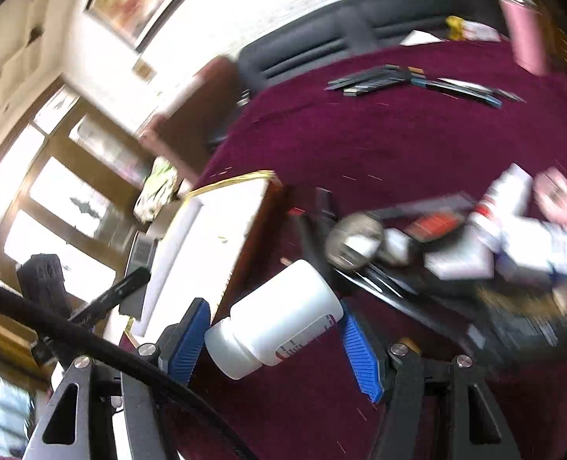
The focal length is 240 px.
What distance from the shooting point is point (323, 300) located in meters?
0.098

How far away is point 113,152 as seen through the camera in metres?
2.461

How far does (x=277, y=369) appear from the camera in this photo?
21.1 cm

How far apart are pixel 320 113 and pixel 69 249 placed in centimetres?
310.5

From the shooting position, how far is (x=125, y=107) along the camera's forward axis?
7.472 feet

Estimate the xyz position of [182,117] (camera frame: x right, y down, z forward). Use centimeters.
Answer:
(-60.9, -69.9, 127.3)

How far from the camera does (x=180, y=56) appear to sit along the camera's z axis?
157.0 cm

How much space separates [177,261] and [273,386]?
0.308 metres

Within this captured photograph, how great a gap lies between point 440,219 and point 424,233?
2.3 centimetres

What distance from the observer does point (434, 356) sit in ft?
0.464

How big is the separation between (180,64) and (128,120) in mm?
1424

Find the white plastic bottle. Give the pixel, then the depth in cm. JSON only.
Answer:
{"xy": [280, 316], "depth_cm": 9.5}

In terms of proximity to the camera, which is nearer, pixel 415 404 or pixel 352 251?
pixel 415 404

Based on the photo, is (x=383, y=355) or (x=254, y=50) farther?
(x=254, y=50)

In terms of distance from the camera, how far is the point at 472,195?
0.186 metres

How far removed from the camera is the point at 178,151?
1.297 meters

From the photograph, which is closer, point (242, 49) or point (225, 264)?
point (225, 264)

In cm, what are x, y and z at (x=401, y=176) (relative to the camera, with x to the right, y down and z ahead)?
(13.7, -6.3, 25.0)
